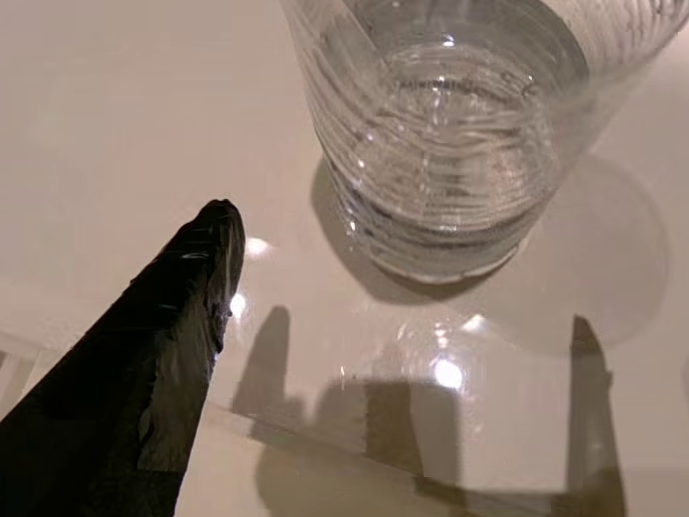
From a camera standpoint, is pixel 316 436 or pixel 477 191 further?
pixel 316 436

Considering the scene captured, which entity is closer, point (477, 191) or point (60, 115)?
point (477, 191)

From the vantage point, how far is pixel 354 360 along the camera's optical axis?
203 millimetres

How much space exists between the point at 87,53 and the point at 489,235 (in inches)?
6.37

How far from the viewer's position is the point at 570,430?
192 millimetres

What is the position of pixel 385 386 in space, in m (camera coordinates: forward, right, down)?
(0.200, 0.013, 0.040)

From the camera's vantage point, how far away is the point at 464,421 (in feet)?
0.642

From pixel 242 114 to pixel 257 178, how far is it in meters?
0.024

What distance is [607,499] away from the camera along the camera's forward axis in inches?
7.34

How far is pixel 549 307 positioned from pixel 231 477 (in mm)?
196

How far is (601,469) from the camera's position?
18.8 cm

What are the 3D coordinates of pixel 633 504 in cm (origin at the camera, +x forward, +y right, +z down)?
(18.5, 8.8, 7.5)

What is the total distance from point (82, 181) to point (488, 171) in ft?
0.507

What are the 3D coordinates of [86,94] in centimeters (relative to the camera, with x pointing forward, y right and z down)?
(23.2, -8.6, -5.5)

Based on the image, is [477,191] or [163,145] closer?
[477,191]

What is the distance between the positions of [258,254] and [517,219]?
0.309ft

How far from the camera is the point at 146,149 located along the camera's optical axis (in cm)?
22.5

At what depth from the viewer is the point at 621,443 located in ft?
0.622

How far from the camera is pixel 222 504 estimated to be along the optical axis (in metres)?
0.323

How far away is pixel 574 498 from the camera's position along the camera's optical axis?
0.188 m

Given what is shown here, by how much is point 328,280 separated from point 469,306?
0.046 metres
